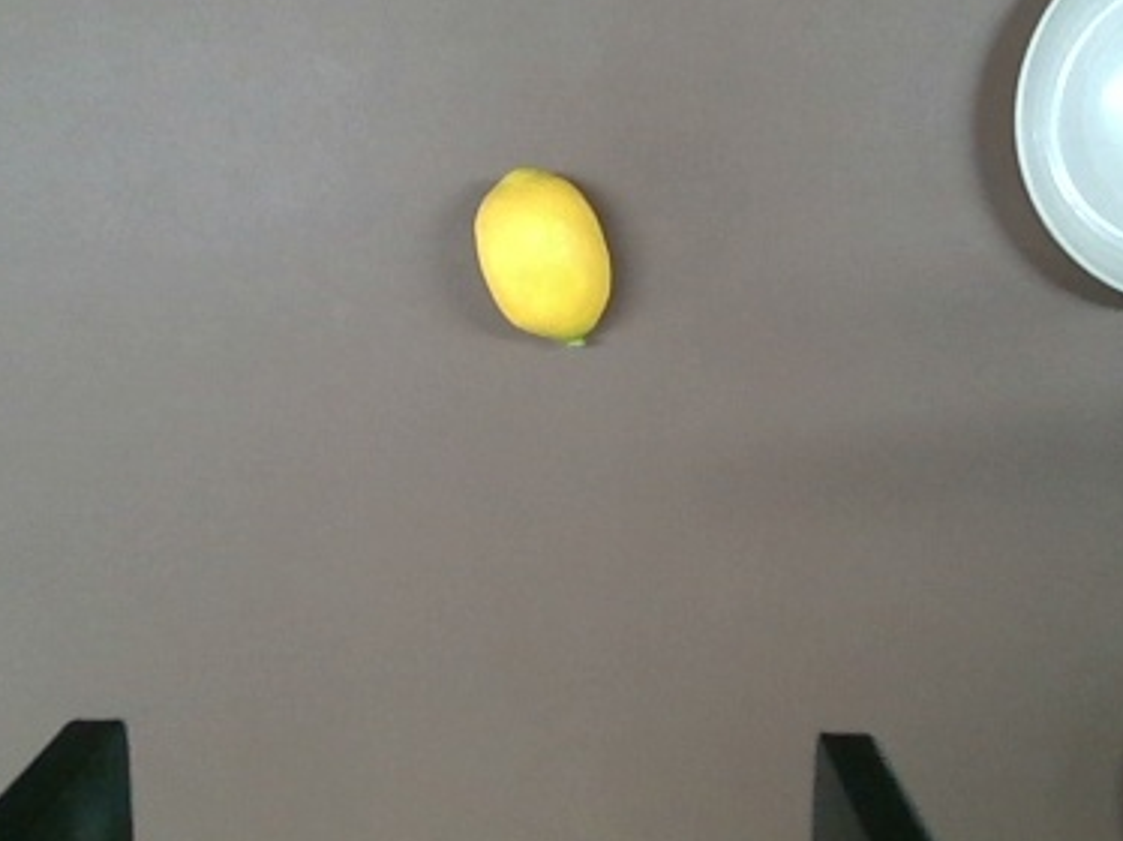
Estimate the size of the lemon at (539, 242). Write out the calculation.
Actual size ≈ 9.0 cm
Edges: (515, 169), (573, 343)
Size in the image = √((573 - 515)² + (343 - 169)²) = 183 px
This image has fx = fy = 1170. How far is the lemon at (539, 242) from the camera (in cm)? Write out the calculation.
Depth = focal length · actual size / size in the image = 1170 · 9.0 / 183 = 57.5 cm
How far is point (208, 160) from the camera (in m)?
0.61
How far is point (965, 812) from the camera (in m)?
0.65
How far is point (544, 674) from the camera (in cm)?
64.5
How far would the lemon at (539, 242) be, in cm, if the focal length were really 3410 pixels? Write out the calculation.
Depth = focal length · actual size / size in the image = 3410 · 9.0 / 183 = 167.7 cm
